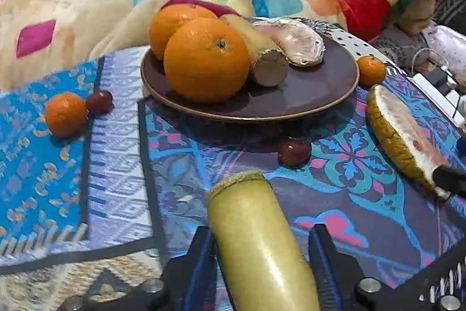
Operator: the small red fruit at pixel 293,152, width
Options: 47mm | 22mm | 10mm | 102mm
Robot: 22mm
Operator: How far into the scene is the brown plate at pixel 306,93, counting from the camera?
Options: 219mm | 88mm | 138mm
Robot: 219mm
